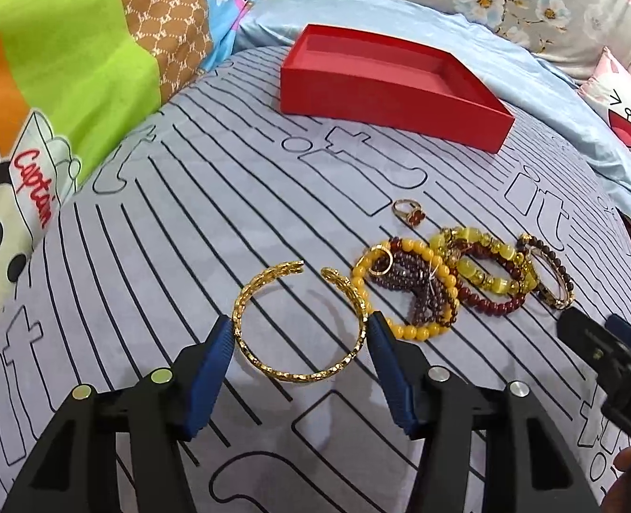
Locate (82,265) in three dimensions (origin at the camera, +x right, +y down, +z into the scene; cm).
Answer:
(-15.1, 0.8, 14.5)

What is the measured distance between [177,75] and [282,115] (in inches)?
6.31

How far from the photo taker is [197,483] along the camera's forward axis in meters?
0.094

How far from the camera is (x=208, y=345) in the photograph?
8.9 cm

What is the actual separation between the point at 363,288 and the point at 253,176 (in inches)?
4.38

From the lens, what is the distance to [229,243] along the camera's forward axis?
16.9 cm

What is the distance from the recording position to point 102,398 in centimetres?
5.9

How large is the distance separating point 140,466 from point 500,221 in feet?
0.851

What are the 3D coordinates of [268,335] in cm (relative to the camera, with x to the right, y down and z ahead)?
(-2.3, 4.0, 14.2)

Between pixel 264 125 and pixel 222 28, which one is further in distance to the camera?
pixel 222 28

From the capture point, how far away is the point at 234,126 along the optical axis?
0.237 m

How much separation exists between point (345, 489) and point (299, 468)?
0.079 feet

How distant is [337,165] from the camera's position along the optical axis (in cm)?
21.6

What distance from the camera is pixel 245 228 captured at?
0.175 m

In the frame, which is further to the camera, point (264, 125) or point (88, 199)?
point (264, 125)

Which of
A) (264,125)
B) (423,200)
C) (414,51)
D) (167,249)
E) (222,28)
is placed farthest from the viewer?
(414,51)

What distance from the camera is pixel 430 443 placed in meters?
0.053
